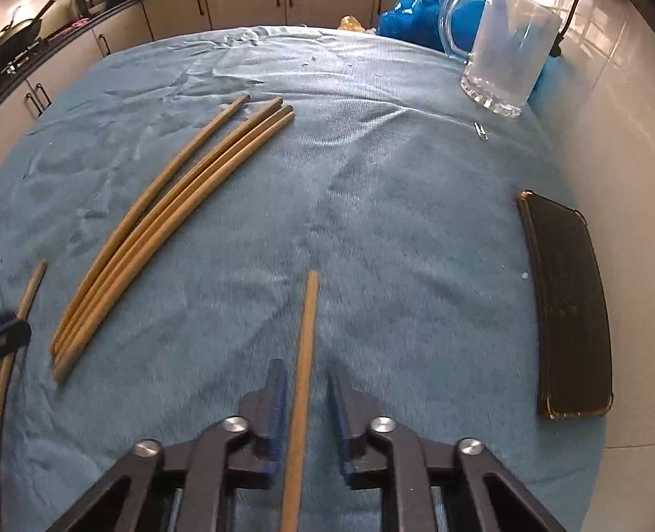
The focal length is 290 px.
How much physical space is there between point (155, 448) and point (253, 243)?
0.11m

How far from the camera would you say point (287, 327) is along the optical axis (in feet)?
0.44

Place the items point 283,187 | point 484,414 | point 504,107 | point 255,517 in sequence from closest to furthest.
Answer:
point 255,517, point 484,414, point 283,187, point 504,107

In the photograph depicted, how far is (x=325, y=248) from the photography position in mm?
153

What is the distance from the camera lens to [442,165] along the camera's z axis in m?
0.19

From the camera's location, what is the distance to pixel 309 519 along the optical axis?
0.09 m

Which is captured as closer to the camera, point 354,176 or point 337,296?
point 337,296

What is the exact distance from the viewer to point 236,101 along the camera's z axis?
0.21m

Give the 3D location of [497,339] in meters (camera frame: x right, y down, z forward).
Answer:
(0.095, 0.038, 0.138)

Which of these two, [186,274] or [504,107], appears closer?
[186,274]

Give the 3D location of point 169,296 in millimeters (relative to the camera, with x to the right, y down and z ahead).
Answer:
(-82, 15, 135)

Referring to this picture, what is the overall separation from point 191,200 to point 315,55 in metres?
0.24

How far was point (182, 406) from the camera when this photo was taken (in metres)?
0.11

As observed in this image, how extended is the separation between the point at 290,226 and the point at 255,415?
10.4cm

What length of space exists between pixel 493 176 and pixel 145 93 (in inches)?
13.54

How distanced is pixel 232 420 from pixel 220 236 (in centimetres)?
10.6

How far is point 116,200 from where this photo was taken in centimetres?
16.1

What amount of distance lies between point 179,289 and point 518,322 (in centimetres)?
19.2

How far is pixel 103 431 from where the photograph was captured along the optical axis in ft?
0.32

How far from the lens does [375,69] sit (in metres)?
0.26

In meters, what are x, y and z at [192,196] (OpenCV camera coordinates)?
(-0.079, -0.043, 0.157)

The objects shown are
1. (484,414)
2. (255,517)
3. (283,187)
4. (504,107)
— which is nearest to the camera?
(255,517)

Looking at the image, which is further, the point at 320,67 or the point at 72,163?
the point at 320,67
